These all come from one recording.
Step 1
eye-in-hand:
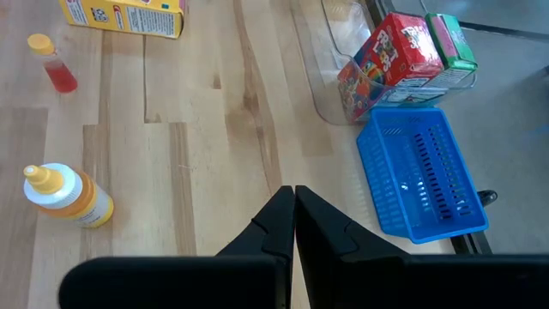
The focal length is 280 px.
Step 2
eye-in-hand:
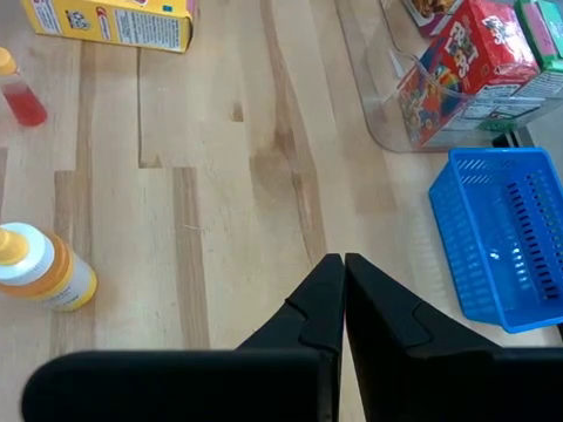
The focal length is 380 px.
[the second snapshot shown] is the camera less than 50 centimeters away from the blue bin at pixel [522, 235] Yes.
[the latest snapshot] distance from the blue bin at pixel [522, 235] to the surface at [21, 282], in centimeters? Approximately 39.5 centimeters.
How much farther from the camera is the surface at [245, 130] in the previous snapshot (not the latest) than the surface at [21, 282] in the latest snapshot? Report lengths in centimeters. 14.4 centimeters.
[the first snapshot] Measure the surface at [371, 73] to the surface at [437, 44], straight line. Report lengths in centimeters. Approximately 7.1 centimeters.
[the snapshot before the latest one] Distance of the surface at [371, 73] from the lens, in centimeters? Approximately 32.8 centimeters.
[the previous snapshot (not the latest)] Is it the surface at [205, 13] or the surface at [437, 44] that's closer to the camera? The surface at [437, 44].
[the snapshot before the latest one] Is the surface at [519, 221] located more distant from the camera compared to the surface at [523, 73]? No.
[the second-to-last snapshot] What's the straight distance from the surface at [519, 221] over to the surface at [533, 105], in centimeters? Approximately 100.3 centimeters.
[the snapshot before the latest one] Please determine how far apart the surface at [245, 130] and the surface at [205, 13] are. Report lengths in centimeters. Approximately 18.0 centimeters.
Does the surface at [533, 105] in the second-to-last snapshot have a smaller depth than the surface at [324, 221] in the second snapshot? No.
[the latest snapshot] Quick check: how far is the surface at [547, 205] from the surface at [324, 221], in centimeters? Approximately 21.0 centimeters.
